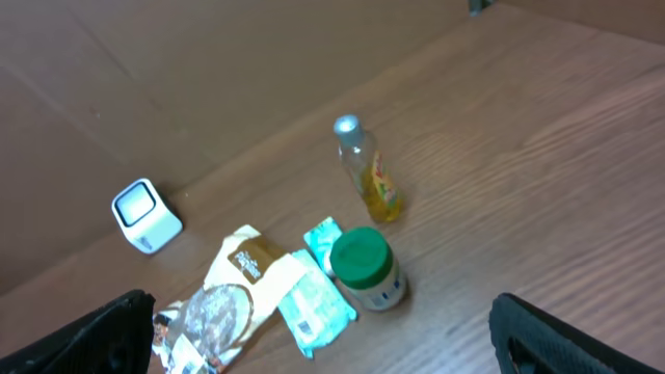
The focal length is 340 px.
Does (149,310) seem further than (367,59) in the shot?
No

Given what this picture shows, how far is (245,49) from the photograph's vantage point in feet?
2.066

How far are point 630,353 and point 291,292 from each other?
13.21 inches

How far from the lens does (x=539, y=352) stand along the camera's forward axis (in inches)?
2.91

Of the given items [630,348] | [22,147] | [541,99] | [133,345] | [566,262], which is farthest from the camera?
[22,147]

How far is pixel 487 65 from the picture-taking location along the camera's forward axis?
0.602 metres

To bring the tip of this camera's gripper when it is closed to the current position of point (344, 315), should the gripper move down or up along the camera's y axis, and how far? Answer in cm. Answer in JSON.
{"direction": "down", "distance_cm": 11.9}

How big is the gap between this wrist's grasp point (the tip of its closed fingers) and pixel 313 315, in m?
0.334

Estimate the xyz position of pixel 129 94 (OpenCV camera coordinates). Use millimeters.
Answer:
(-370, -169, 618)

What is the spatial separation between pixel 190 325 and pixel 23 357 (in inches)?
16.61

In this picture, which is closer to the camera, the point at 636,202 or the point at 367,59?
the point at 636,202

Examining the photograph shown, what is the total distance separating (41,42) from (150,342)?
2.172 ft

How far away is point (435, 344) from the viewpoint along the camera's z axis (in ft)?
1.141

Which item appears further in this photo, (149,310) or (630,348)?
(630,348)

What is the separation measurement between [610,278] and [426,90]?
0.417m

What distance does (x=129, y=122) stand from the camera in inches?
25.52

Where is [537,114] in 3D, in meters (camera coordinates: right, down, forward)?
(0.303, -0.103, 0.487)

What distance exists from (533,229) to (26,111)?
2.676 ft

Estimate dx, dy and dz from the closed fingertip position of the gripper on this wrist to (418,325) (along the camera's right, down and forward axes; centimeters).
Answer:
(9.7, 11.9, 27.3)

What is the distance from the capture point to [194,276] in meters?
0.562

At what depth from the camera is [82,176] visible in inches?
27.10

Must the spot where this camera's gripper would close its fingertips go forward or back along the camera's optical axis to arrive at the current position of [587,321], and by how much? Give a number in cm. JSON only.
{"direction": "forward", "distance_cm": 21.3}

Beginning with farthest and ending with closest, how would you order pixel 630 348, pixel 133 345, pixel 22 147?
pixel 22 147, pixel 630 348, pixel 133 345

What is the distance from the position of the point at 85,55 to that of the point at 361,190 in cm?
52.1

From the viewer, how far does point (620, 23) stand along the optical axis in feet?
1.684

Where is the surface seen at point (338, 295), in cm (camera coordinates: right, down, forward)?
(1.1, 13.4, 41.1)

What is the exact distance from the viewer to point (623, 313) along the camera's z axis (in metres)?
0.301
